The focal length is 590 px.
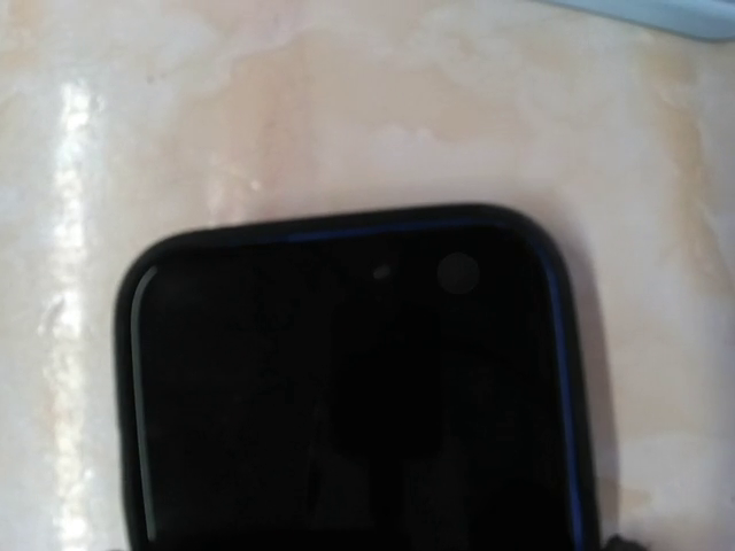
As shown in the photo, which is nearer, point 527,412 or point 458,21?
point 527,412

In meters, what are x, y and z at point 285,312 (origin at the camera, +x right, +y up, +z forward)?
(-0.012, -0.006, 0.094)

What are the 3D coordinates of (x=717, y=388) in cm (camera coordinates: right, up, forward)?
(6.7, -2.1, 9.9)

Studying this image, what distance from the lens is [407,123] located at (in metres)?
0.11

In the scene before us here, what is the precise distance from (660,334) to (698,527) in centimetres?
3.7

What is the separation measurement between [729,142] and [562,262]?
4.9cm

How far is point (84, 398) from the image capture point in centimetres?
10.4

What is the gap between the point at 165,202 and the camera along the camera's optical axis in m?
0.11

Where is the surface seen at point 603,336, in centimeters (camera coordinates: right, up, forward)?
(4.4, -1.1, 10.1)

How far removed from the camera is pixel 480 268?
0.305ft

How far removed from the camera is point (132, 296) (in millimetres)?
96

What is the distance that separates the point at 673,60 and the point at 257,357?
10.0cm

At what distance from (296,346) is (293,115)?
0.04 metres

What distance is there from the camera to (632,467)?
0.10m

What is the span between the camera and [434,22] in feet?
0.36

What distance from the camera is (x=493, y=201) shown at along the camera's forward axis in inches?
4.14

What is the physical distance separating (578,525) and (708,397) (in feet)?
0.12

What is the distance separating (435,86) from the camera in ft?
0.36
